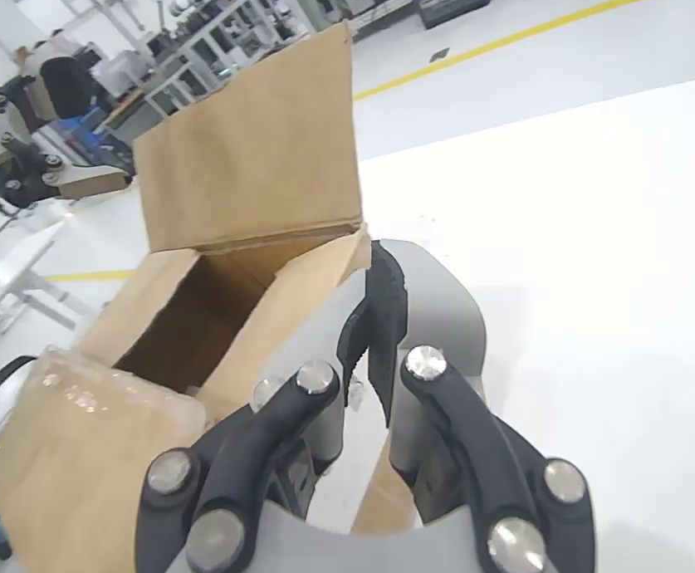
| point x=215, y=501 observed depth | 0.2 feet |
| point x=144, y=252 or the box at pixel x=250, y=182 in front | The box at pixel x=250, y=182 |
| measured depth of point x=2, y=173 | 0.9 feet |
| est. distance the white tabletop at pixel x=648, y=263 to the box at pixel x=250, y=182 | 1.0 feet |
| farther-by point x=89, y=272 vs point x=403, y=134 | 5.1 feet |
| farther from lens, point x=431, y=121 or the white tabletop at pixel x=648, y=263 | Point x=431, y=121 |
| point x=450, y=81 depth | 6.5 feet |
